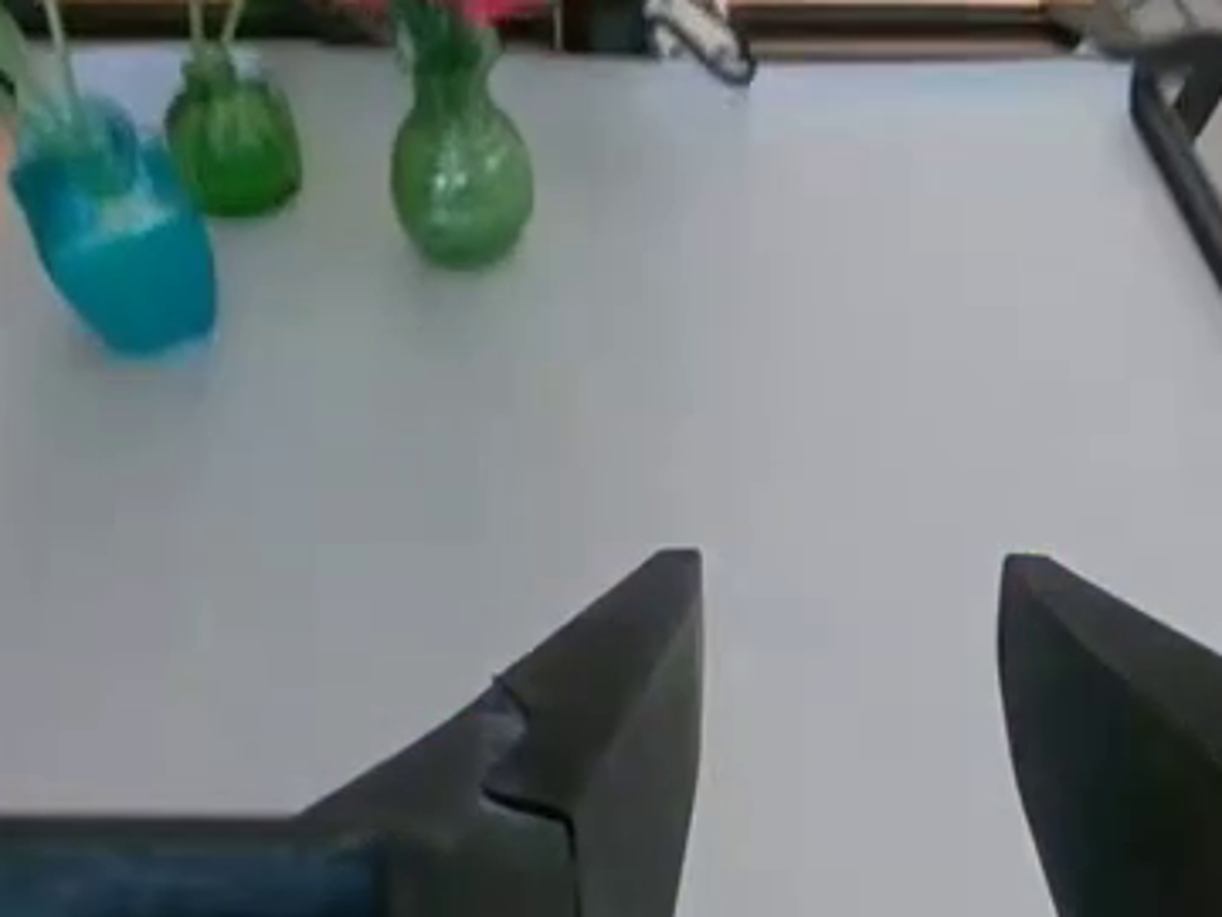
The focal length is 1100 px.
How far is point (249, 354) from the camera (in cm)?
55.8
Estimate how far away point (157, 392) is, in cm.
53.9
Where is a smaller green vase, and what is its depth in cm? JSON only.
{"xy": [232, 134], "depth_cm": 57.7}
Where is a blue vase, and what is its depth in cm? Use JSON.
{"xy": [123, 249], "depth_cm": 48.4}
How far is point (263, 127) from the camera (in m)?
0.587
